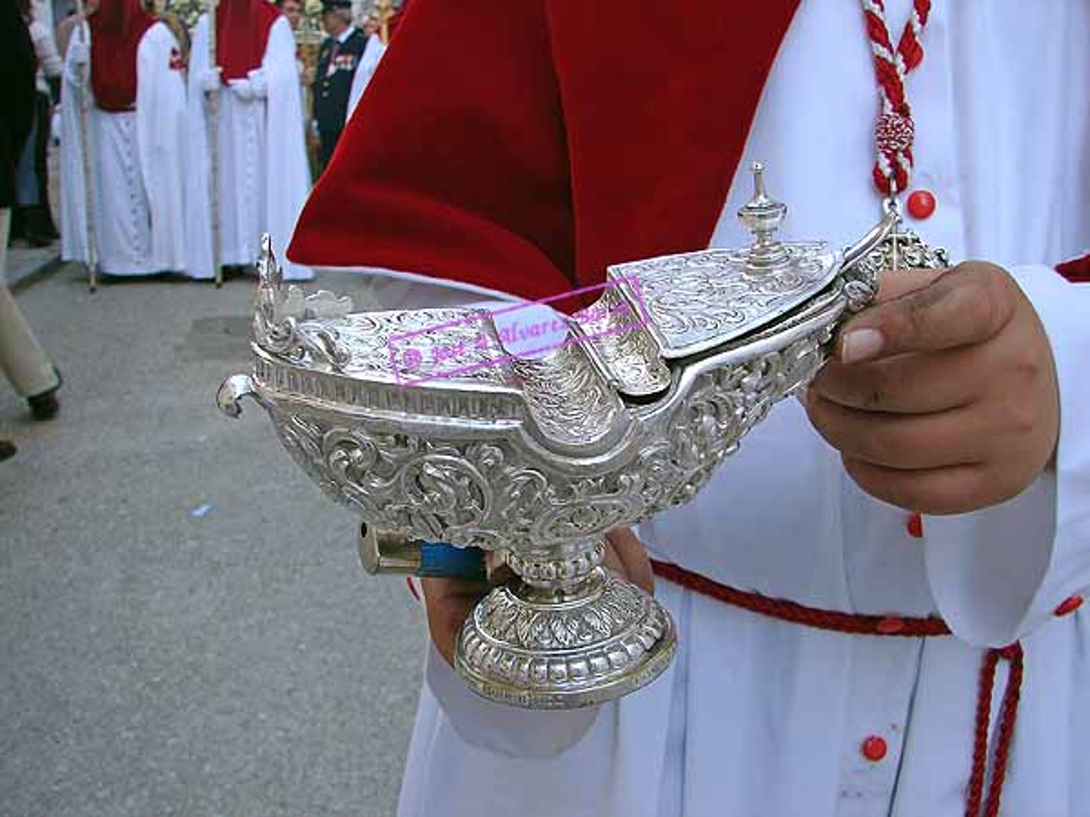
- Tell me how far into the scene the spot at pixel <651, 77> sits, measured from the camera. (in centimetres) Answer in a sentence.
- Seen from the camera, the spot at pixel <651, 77> lies at a depth of 67.4 cm.
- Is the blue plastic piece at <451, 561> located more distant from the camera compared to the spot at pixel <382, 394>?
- yes
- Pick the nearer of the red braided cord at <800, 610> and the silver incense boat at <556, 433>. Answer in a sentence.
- Between the red braided cord at <800, 610> and the silver incense boat at <556, 433>, the one more in the foreground is the silver incense boat.
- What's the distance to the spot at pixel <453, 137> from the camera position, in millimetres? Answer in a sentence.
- The depth of the spot at pixel <453, 137> is 718 mm.
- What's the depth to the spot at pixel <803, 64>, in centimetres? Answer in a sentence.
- From the viewpoint of this photo, the spot at pixel <803, 64> is 66.4 cm away.
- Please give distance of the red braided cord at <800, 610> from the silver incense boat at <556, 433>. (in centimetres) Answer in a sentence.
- Taking depth into account, the red braided cord at <800, 610> and the silver incense boat at <556, 433> are 23.1 cm apart.
